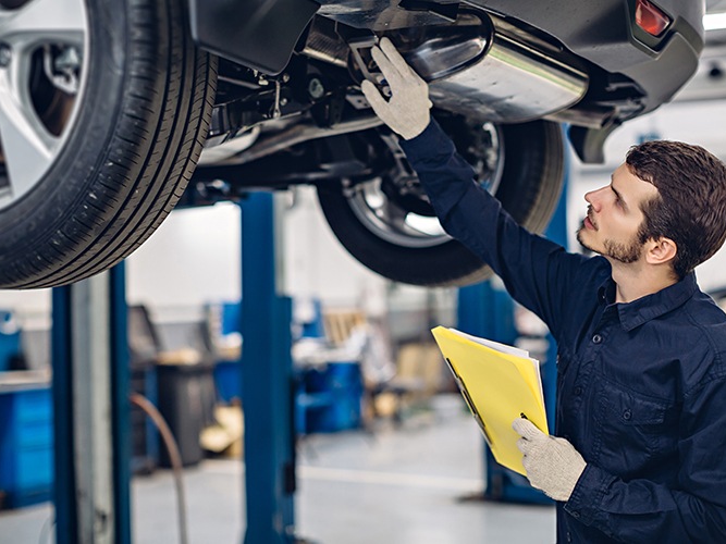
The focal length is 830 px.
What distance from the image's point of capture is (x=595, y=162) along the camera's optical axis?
7.16 feet

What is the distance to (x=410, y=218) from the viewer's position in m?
2.27

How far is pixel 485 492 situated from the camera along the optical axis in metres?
5.30

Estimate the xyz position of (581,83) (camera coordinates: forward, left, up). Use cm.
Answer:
(162, -43, 37)

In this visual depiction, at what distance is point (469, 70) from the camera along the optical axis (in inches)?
54.4

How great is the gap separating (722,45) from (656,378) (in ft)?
13.6

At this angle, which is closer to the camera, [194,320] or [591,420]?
[591,420]

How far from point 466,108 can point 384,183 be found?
587 mm

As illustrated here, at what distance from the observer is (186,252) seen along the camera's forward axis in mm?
8330

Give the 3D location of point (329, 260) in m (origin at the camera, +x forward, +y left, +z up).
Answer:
(10.74, 0.44, 0.15)

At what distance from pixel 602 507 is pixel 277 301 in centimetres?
242

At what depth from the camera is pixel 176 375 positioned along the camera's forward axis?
21.7ft

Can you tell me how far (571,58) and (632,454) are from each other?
28.9 inches

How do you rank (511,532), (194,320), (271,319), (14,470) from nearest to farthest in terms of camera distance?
(271,319) < (511,532) < (14,470) < (194,320)

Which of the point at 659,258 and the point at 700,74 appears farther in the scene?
the point at 700,74

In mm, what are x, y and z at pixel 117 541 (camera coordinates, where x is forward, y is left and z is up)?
(3095, 913, -1000)

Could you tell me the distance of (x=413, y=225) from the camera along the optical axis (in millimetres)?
2257

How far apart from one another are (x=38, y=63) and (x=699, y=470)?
1.19 m

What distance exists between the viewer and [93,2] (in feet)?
3.52

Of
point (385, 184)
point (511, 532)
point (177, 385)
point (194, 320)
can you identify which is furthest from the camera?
point (194, 320)

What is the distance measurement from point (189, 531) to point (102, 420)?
73.5 inches

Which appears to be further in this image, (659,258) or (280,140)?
(280,140)

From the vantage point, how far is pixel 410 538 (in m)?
4.46
